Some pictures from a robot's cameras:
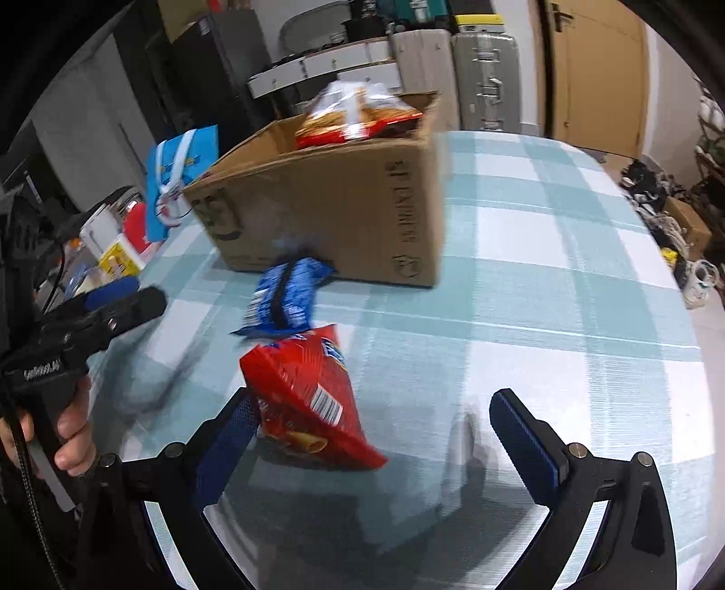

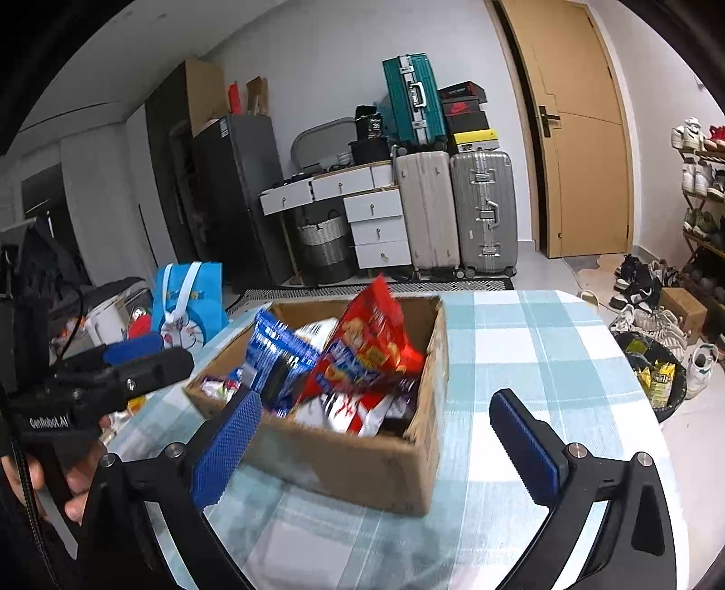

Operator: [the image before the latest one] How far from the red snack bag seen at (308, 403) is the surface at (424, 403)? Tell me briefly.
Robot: Around 8 centimeters.
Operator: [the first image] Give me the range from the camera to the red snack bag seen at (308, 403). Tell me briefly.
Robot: 10 centimeters, roughly.
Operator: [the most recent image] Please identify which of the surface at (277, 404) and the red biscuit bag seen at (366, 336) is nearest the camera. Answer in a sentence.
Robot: The closer one is the red biscuit bag seen at (366, 336).
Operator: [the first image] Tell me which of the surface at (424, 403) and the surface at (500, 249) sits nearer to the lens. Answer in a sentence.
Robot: The surface at (424, 403) sits closer.
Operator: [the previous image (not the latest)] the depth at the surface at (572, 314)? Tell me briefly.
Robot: Looks like 17 centimeters.
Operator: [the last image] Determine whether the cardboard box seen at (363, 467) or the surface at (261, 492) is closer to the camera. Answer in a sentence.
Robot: The closer one is the cardboard box seen at (363, 467).
